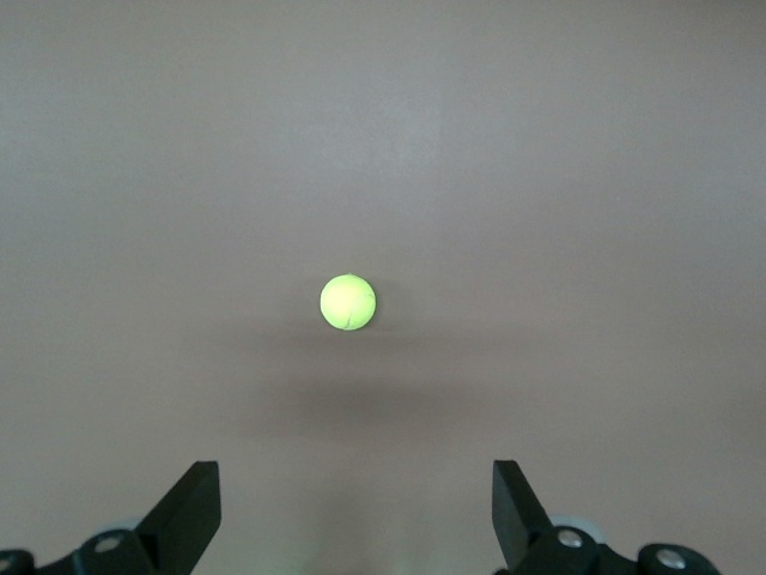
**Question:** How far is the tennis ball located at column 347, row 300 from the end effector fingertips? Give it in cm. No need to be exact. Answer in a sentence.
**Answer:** The tennis ball located at column 347, row 300 is located 37 centimetres from the end effector's fingertips.

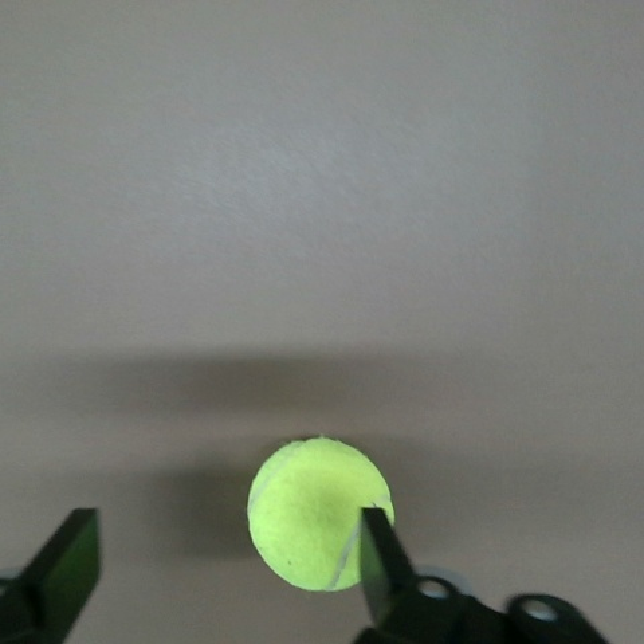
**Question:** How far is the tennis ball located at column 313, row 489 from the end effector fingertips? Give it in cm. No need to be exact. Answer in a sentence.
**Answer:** The tennis ball located at column 313, row 489 is located 5 centimetres from the end effector's fingertips.

